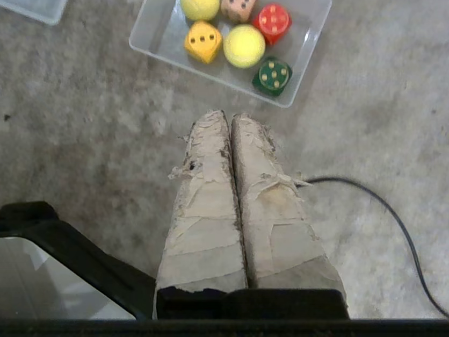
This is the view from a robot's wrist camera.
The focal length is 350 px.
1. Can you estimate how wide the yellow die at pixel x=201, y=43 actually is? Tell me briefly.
My estimate is 56 mm.
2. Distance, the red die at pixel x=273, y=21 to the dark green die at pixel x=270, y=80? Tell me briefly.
Estimated: 91 mm.
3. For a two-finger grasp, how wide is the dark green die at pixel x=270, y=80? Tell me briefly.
Roughly 48 mm.
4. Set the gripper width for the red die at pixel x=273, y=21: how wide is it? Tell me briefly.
I'd say 50 mm.
